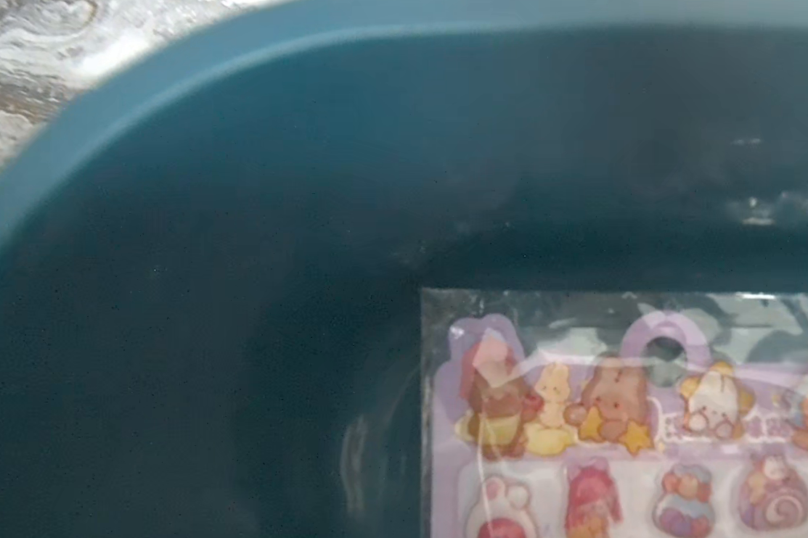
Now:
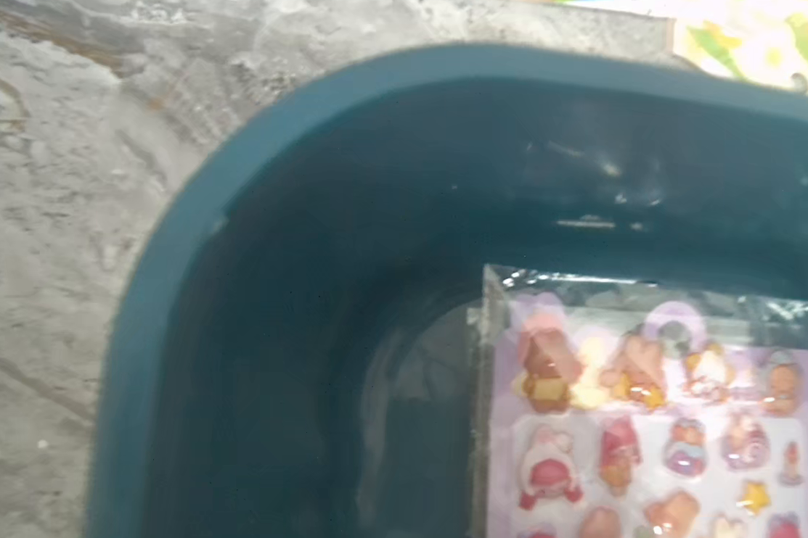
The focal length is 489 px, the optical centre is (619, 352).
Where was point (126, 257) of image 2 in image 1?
hidden
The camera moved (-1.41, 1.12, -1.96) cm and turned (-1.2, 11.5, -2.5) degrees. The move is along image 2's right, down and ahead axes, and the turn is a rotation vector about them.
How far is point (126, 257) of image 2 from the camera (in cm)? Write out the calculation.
Same point in image 1: hidden, so can't triangulate
Depth ≈ 12.0 cm
